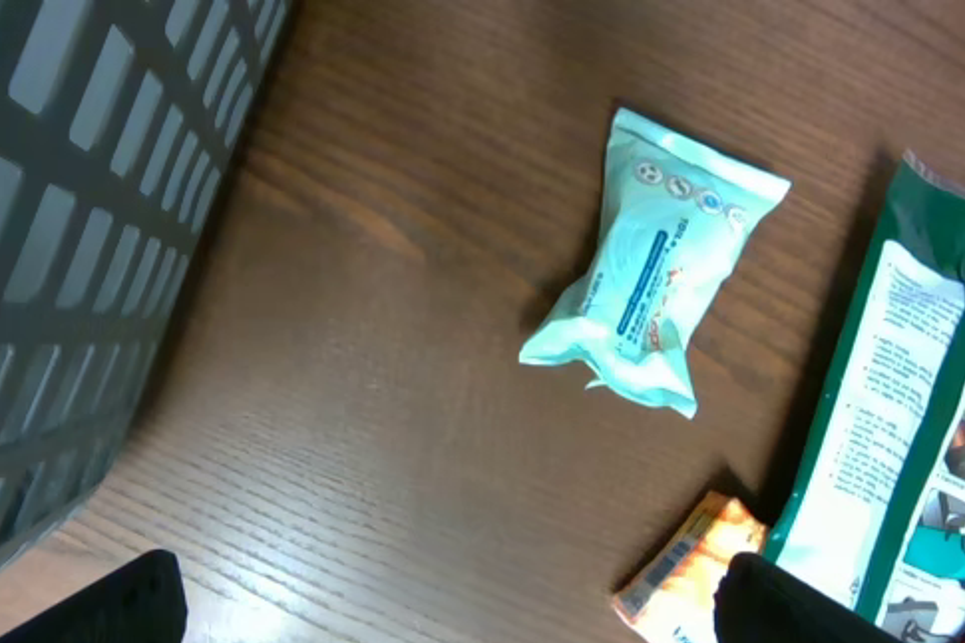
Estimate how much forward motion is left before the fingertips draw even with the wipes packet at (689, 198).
21.9cm
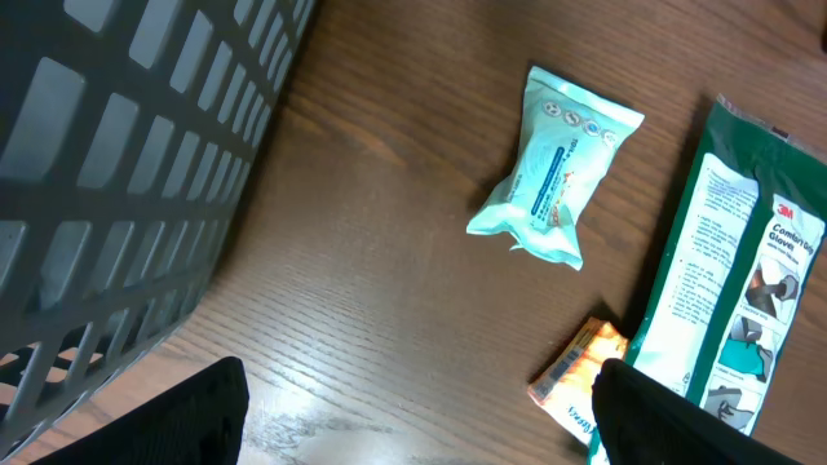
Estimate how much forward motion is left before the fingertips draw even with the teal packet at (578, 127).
21.6cm
